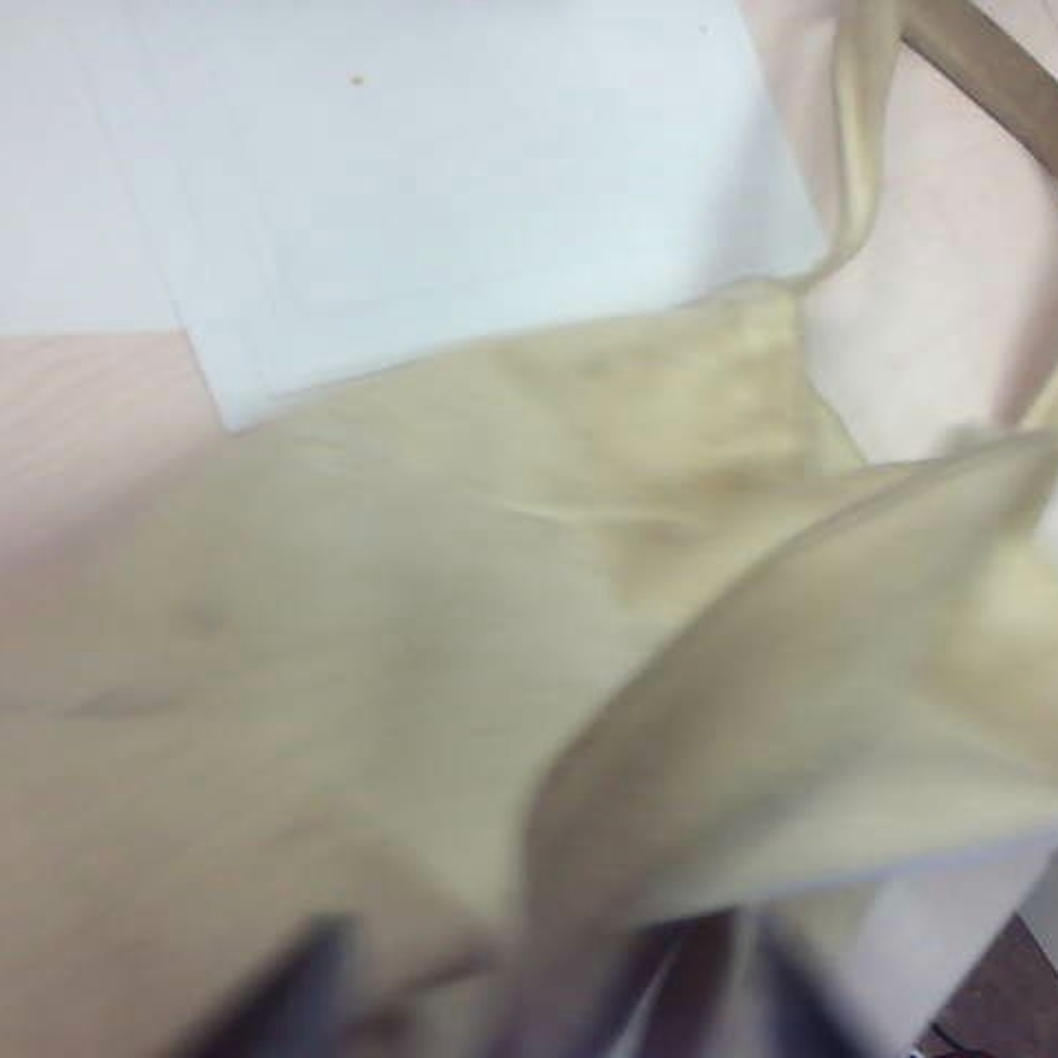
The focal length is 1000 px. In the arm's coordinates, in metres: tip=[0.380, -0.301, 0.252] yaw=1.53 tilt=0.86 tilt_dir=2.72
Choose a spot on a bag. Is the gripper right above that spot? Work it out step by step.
Bag: pixel (552, 644)
Going straight down, the gripper lands at: (319, 847)
Gap right in the picture ≈ 0.061 m
Gap up in the picture ≈ 0.061 m
Picture right, in the arm's axes = (cos(yaw), sin(yaw)) = (cos(1.53), sin(1.53)) = (0.041, 0.999)
Picture up, in the arm's axes = (-sin(yaw), cos(yaw)) = (-0.999, 0.041)
Move = gap right * picture right + gap up * picture up = 0.061 * (0.041, 0.999) + 0.061 * (-0.999, 0.041) = (-0.058, 0.063) m
New position = tip + move = (0.380, -0.301) + (-0.058, 0.063) = (0.322, -0.238) m
Distance to move = sqrt((-0.058)^2 + 0.063^2) = 0.086 m
Lined up (within 0.02 m)? 0.086 >= 0.02, so no
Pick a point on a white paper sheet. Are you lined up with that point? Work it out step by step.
White paper sheet: pixel (375, 181)
Going straight down, the gripper lands at: (319, 847)
Gap right in the picture ≈ -0.004 m
Gap up in the picture ≈ 0.208 m
Picture right, in the arm's axes = (cos(yaw), sin(yaw)) = (cos(1.53), sin(1.53)) = (0.041, 0.999)
Picture up, in the arm's axes = (-sin(yaw), cos(yaw)) = (-0.999, 0.041)
Move = gap right * picture right + gap up * picture up = -0.004 * (0.041, 0.999) + 0.208 * (-0.999, 0.041) = (-0.208, 0.005) m
New position = tip + move = (0.380, -0.301) + (-0.208, 0.005) = (0.172, -0.296) m
Distance to move = sqrt((-0.208)^2 + 0.005^2) = 0.208 m
Lined up (within 0.02 m)? 0.208 >= 0.02, so no
